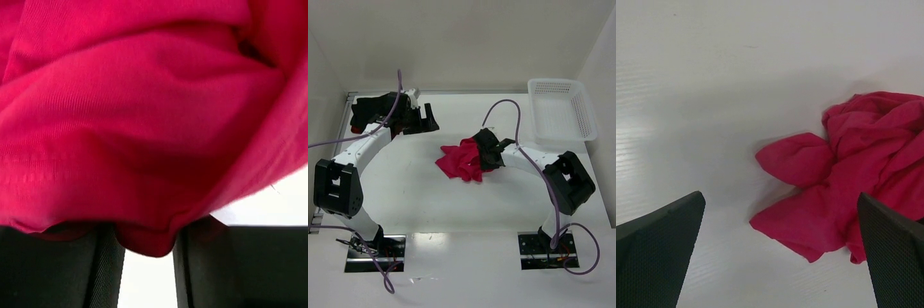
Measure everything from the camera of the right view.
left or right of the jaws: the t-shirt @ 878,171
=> right
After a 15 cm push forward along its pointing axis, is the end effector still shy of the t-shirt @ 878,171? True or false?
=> false
